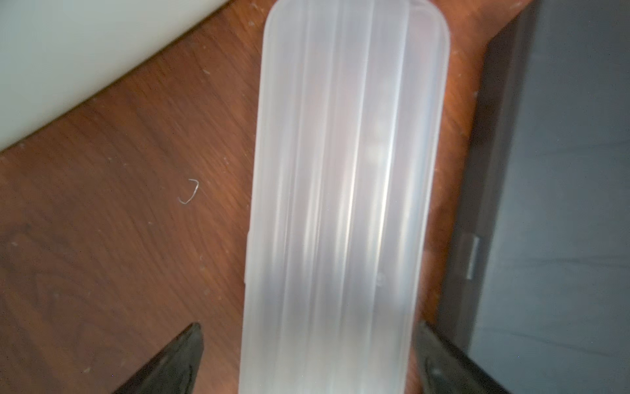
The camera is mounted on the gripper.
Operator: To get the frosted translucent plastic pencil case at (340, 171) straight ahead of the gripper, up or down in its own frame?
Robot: The gripper should go up.
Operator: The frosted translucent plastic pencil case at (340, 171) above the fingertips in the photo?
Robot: Yes.
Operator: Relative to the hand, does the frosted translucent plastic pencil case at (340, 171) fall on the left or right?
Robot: Right, I think.
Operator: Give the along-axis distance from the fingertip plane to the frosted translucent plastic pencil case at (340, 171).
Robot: 0.042 m ahead.
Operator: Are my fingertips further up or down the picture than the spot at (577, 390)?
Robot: The fingertips are further up in the picture.
